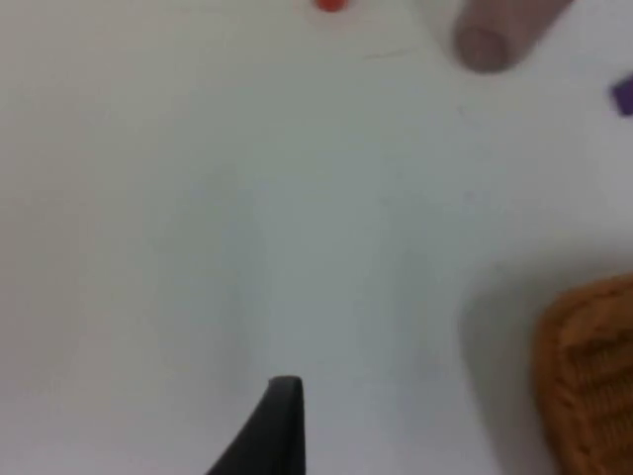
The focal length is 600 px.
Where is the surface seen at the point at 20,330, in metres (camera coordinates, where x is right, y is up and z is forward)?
(-0.172, -0.047, 0.350)

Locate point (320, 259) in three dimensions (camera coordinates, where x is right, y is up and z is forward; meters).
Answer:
(0.000, -0.008, 0.401)

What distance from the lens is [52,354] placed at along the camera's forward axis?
349mm

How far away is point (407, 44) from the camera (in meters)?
0.48

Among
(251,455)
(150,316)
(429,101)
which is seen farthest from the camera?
(429,101)

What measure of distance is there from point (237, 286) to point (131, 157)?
0.368 ft

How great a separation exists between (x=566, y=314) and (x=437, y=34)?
0.24 metres

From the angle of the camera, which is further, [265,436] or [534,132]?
[534,132]

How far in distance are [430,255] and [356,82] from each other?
144mm

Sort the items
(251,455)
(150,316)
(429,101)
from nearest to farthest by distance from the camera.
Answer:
1. (251,455)
2. (150,316)
3. (429,101)

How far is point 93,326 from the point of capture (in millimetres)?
359

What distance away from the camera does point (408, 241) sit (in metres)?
0.42

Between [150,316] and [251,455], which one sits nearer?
[251,455]

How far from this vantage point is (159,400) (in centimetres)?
35.1

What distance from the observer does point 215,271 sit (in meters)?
0.39

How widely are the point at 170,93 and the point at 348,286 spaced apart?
0.18 meters

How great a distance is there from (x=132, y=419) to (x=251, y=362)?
0.242 feet

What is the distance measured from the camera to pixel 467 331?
0.40 metres

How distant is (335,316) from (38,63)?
0.26 m

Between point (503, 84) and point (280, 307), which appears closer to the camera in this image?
point (280, 307)

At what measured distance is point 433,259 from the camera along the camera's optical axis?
41.8 cm

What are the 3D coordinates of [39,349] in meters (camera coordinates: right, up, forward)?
(-0.160, -0.058, 0.348)

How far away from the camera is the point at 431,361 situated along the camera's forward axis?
15.41 inches
